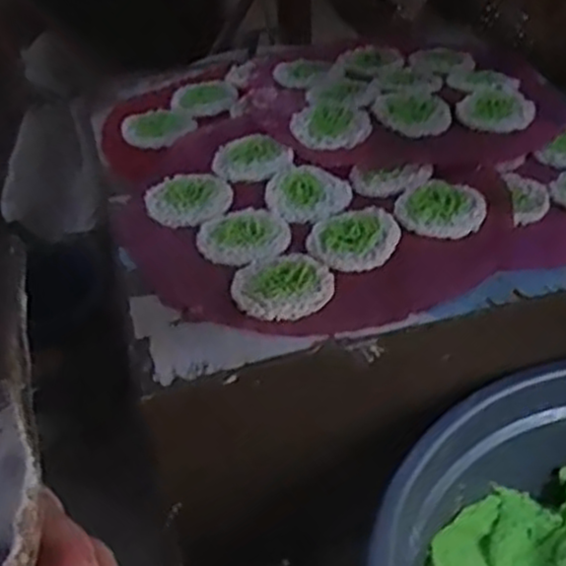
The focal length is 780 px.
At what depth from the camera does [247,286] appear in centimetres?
61.7

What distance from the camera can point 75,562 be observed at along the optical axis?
252 millimetres

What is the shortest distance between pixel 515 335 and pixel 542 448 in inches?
4.28

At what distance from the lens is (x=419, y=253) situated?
643 millimetres

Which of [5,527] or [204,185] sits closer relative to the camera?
[5,527]

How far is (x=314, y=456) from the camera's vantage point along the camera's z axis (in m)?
0.649

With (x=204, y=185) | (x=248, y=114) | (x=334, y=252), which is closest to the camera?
(x=334, y=252)

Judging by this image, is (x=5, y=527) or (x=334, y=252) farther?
(x=334, y=252)

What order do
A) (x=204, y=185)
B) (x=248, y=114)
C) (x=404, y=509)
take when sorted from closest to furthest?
(x=404, y=509) → (x=204, y=185) → (x=248, y=114)

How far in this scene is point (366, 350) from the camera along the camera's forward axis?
571mm

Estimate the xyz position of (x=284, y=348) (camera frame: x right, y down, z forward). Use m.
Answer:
(0.001, 0.048, 0.574)

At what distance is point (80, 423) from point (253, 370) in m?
1.184

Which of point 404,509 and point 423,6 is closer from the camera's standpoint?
point 404,509

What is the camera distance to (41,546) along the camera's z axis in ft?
0.819

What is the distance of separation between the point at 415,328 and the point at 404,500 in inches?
4.91

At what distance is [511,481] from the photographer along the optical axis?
652 millimetres

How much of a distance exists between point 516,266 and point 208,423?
275 mm

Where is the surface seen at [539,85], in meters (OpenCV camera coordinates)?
(0.292, -0.225, 0.891)

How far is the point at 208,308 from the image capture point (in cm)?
60.9

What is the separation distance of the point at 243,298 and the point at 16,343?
31.4 centimetres

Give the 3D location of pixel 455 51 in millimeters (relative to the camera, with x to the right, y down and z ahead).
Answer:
(211, -283, 964)

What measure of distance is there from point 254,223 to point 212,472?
216mm

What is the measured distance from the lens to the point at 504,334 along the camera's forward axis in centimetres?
60.5
